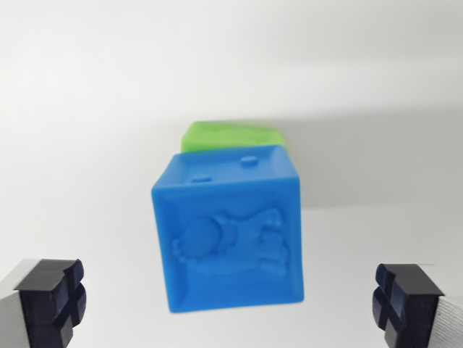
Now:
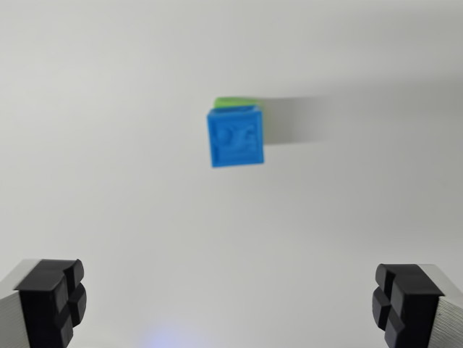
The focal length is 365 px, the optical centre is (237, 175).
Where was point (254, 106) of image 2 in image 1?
[275, 149]
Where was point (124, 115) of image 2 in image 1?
[11, 156]
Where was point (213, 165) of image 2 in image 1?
[173, 310]
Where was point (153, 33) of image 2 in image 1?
out of view
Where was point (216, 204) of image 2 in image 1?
[196, 316]
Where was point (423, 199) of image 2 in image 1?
out of view
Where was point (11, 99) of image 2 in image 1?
out of view
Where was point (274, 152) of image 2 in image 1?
[306, 224]
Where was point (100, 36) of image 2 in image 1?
out of view
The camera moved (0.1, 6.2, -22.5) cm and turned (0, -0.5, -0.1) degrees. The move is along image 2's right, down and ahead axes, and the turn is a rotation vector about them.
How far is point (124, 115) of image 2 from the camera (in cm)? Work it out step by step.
Match in image 1: (11, 156)
Lens distortion: small
Without the rotation = (11, 156) rotated by (0, 0.5, 0.1) degrees = (15, 156)
Parallax in x = 15 - 124 = -109 px
Pixels from centre = 15 - 237 = -222 px
Depth = (focal length * move right - pixels from centre * move ahead) / parallax = (365 * 0.1 - (-222) * (-22.5)) / (-109) = (36.5 - 4995) / (-109) = -4958.5 / (-109) = 45.5 cm
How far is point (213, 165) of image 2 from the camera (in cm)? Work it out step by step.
Match in image 1: (173, 310)
Lens distortion: small
Without the rotation = (173, 310) rotated by (0, 0.5, 0.1) degrees = (176, 310)
Parallax in y = 310 - 165 = 145 px
Pixels from centre = 310 - 175 = 135 px
Depth = (focal length * move down - pixels from centre * move ahead) / parallax = (365 * 6.2 - 135 * (-22.5)) / 145 = (2263 - (-3037.5)) / 145 = 5300.5 / 145 = 36.6 cm
